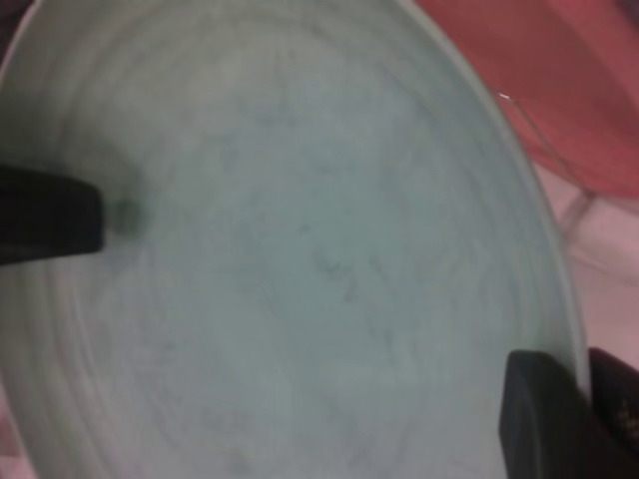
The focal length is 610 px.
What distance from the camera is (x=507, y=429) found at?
0.358 feet

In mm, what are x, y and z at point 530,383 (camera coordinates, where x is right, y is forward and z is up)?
(38, 107, -24)

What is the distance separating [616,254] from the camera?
332 millimetres

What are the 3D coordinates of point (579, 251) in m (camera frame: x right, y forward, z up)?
(0.150, 0.347, -0.004)

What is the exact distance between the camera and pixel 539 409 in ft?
0.326

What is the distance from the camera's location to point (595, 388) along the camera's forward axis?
11.6 cm

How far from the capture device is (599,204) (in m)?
0.348

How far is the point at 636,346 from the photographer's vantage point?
31.4cm

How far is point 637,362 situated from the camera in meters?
0.312

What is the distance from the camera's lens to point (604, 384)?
0.374ft

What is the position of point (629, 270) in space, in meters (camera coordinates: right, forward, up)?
(0.168, 0.326, -0.014)

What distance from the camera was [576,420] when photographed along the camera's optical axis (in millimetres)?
97

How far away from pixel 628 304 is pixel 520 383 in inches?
9.78
